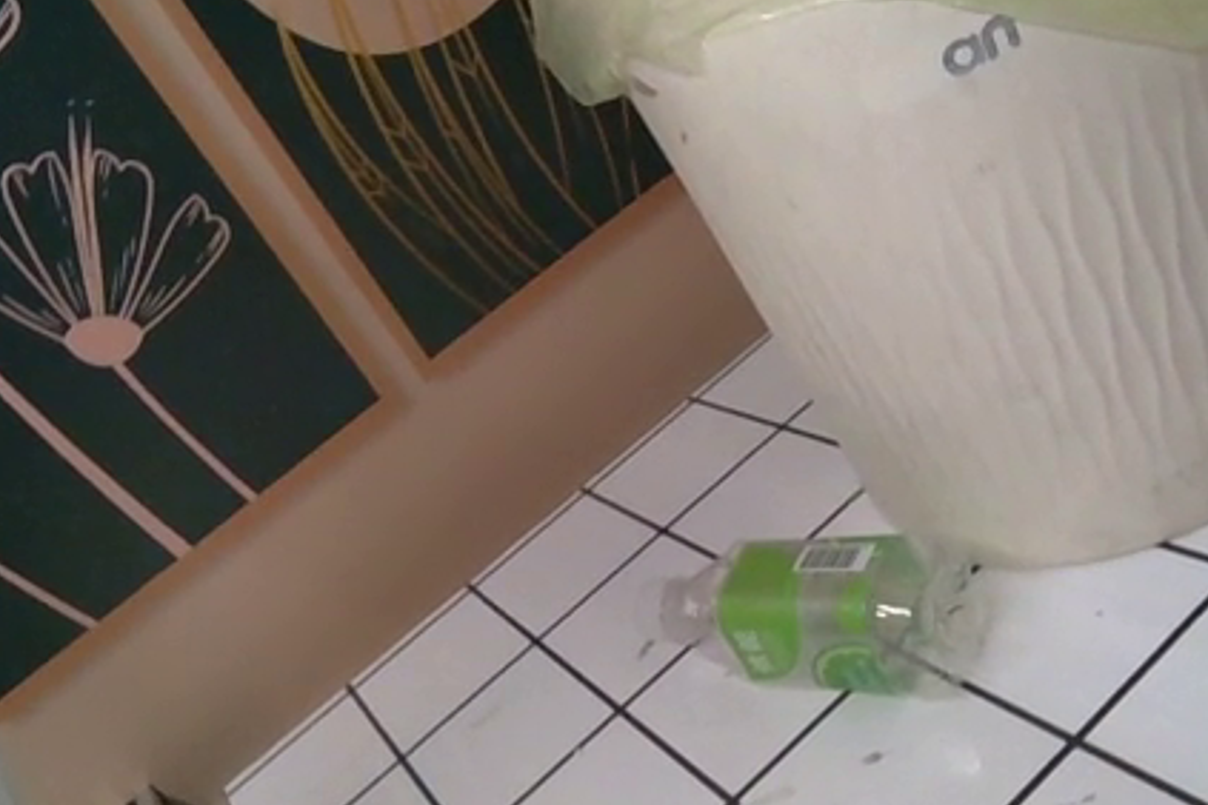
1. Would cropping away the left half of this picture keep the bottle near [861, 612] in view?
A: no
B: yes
B
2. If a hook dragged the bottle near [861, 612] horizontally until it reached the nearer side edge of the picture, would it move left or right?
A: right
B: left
A
